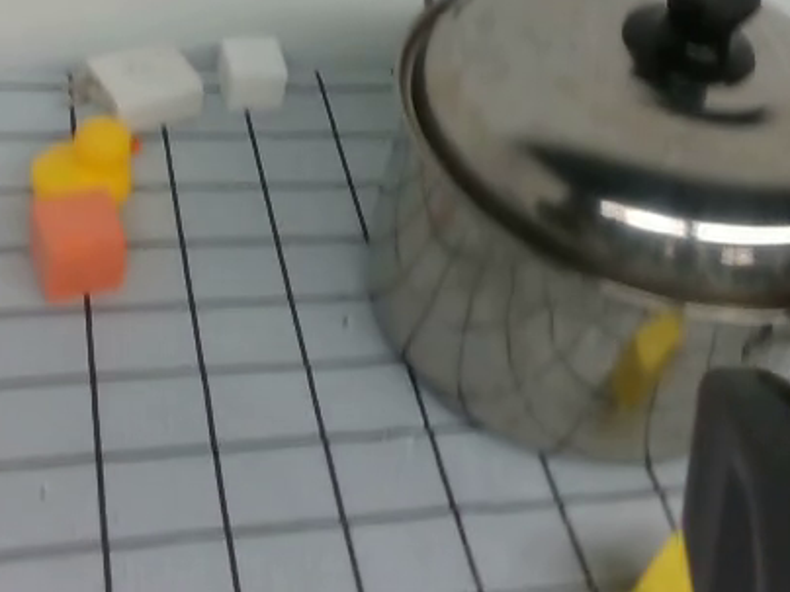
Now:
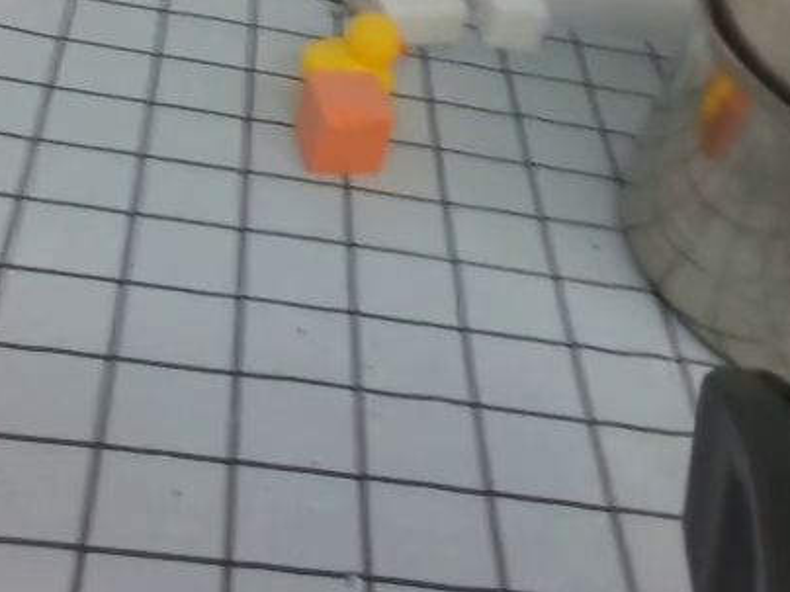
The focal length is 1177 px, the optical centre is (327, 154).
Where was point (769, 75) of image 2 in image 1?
[462, 169]
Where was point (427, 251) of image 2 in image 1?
[175, 365]
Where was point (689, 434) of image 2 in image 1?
[443, 517]
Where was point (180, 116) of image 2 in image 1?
out of view
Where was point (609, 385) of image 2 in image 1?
[359, 476]
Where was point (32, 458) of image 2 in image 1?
out of view
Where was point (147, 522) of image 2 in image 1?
out of view
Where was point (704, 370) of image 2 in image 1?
[456, 440]
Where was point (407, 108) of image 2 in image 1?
[149, 201]
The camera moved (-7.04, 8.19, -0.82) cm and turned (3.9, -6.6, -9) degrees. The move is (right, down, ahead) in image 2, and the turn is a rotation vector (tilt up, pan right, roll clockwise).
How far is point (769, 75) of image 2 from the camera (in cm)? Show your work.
Same point in image 1: (462, 169)
Lens distortion: small
Corrected for the turn = (462, 169) rotated by (-3.9, 6.6, 9) degrees = (592, 282)
Disparity in y = 282 - 75 = 207 px
Pixels from centre = 282 - 154 = 128 px
Depth = (focal length × move down - pixels from centre × move ahead) / disparity = (1177 × 8.19 - 128 × (-0.82)) / 207 = (9639.63 - (-104.96)) / 207 = 9744.59 / 207 = 47.1 cm
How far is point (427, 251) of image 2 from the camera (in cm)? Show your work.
Same point in image 1: (175, 365)
Lens distortion: small
Corrected for the turn = (175, 365) rotated by (-3.9, 6.6, 9) degrees = (272, 430)
Disparity in y = 430 - 251 = 179 px
Pixels from centre = 430 - 154 = 276 px
Depth = (focal length × move down - pixels from centre × move ahead) / disparity = (1177 × 8.19 - 276 × (-0.82)) / 179 = (9639.63 - (-226.32)) / 179 = 9865.95 / 179 = 55.1 cm
